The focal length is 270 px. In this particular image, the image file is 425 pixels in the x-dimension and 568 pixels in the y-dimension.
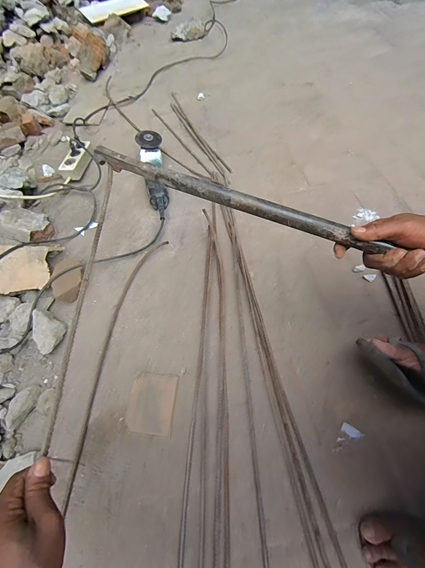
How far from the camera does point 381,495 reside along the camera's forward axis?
1.544ft

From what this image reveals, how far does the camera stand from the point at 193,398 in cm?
55.9

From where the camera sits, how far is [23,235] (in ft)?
2.467

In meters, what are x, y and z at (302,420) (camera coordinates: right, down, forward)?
(0.176, 0.264, 0.528)

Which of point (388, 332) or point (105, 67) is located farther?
point (105, 67)

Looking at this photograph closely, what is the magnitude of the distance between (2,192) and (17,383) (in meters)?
0.544

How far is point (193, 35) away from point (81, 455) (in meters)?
1.650

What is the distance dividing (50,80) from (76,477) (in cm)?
141.9

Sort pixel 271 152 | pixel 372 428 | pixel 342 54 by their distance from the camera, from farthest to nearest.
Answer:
pixel 342 54, pixel 271 152, pixel 372 428

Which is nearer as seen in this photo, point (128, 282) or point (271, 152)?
point (128, 282)

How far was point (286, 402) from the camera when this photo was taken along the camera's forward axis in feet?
1.774

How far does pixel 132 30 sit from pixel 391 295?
165.3 cm

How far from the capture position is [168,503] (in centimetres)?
48.2

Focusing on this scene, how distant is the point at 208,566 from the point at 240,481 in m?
0.126

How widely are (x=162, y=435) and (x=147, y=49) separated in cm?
157.6

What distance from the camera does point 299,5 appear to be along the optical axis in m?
1.326

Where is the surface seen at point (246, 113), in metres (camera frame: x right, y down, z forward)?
(0.123, -0.620, 0.990)

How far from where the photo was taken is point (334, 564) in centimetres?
42.8

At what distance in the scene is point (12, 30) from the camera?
3.782 ft

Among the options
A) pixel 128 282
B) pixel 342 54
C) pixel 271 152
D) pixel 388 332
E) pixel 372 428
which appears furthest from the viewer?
pixel 342 54

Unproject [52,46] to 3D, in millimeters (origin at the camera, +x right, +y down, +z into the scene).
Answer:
(-714, -1060, 1215)

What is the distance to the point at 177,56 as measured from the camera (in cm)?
121.1

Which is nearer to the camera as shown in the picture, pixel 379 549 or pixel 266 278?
pixel 379 549
